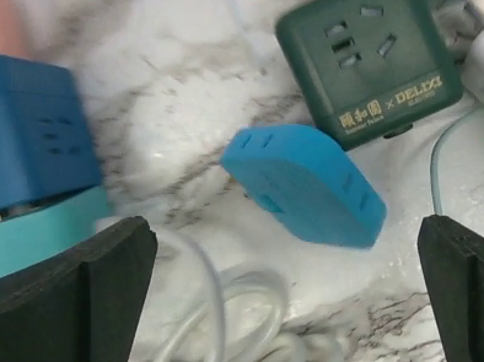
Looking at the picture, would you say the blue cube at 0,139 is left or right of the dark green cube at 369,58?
Left.

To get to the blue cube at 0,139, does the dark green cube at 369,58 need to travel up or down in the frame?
Down.

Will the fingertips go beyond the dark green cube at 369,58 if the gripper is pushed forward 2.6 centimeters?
No.

